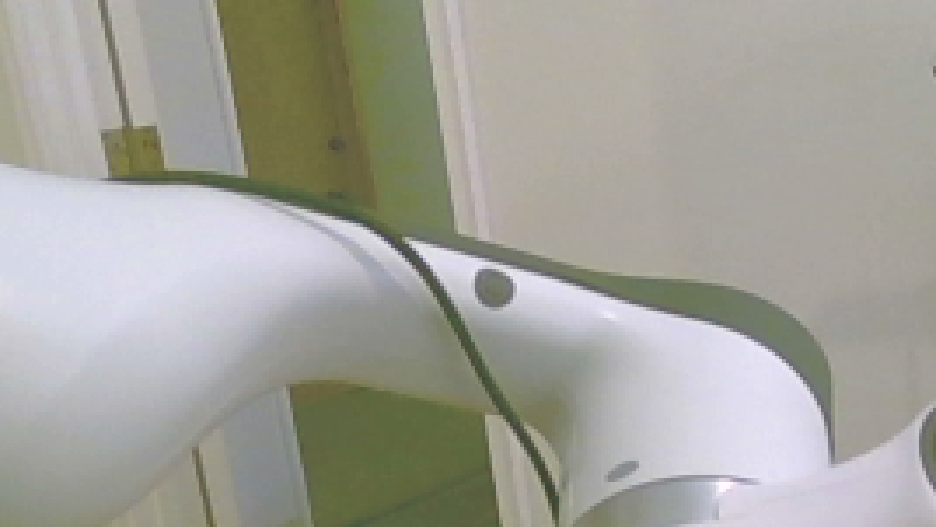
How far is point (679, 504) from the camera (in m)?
0.423
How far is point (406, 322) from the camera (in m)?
0.452
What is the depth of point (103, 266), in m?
0.357
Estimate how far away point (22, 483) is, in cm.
34.4
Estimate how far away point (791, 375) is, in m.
0.475
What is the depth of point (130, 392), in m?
0.354
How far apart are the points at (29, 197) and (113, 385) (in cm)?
5.7
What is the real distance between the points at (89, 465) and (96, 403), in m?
0.017
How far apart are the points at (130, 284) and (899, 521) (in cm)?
22.1
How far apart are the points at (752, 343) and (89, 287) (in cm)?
22.4
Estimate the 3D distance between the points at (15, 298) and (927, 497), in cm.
24.9
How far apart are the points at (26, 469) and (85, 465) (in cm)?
1.5
